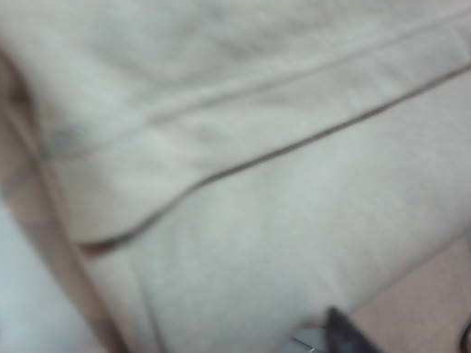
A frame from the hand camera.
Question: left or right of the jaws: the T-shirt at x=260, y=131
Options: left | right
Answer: right

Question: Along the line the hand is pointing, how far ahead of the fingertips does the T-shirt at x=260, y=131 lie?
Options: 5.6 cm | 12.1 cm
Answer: 5.6 cm

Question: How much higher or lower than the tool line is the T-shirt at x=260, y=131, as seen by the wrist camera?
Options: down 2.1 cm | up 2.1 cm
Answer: up 2.1 cm

